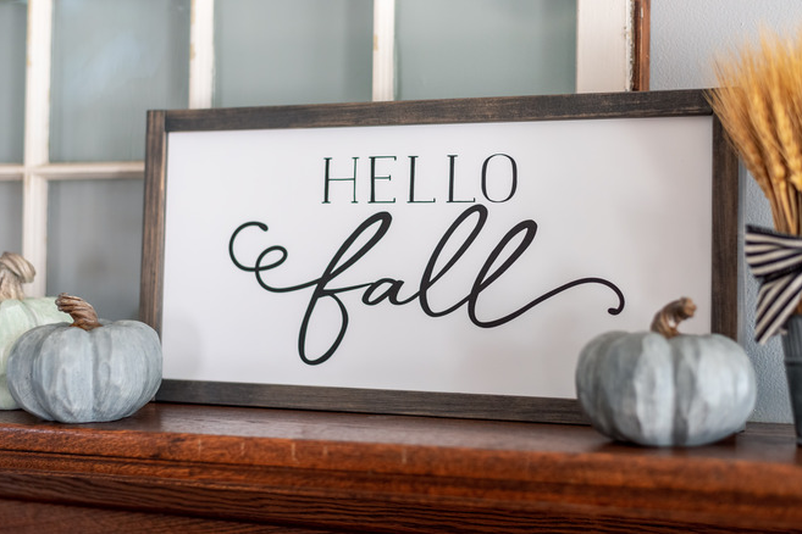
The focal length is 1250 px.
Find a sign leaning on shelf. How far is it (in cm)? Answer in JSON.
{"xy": [430, 246], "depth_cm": 127.7}
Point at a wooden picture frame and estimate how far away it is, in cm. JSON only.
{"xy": [432, 115], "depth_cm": 128.3}
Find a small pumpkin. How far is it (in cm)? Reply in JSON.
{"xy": [665, 383], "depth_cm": 105.4}
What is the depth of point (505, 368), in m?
1.243
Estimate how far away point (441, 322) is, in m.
1.265
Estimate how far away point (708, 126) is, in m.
1.213
